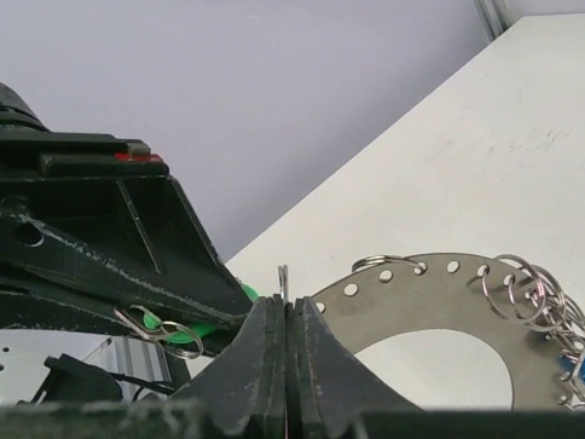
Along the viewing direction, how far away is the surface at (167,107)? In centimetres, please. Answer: 72.6 centimetres.
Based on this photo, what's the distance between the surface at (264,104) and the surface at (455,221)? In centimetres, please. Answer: 35.3 centimetres.
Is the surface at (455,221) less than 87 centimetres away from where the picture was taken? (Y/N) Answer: Y.
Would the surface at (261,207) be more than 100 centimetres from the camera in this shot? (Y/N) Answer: N.
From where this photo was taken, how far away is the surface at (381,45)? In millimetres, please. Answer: 800 millimetres.
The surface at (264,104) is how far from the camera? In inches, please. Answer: 30.3 inches.
